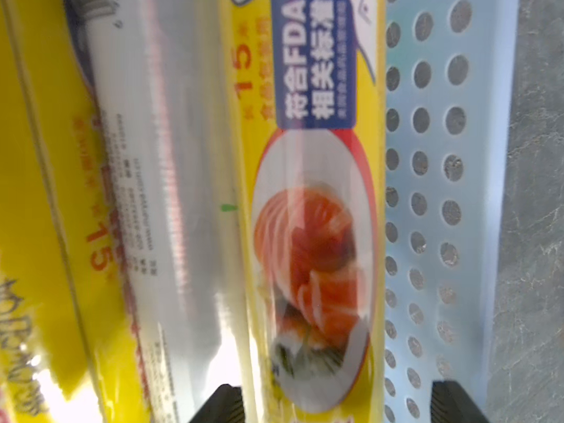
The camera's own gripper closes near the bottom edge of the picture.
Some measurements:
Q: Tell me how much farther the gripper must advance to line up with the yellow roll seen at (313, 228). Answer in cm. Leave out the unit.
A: 1.1
